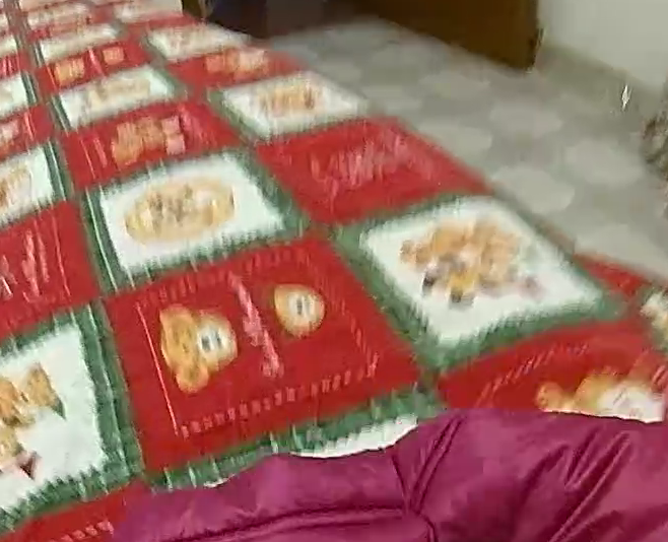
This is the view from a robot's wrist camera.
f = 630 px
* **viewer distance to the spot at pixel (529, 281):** 0.227 m
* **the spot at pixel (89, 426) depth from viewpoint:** 0.179 m
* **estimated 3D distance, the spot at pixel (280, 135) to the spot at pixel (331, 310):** 0.139 m
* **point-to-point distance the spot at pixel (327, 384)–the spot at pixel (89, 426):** 0.075 m
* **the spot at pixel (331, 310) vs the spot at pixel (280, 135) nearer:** The spot at pixel (331, 310)
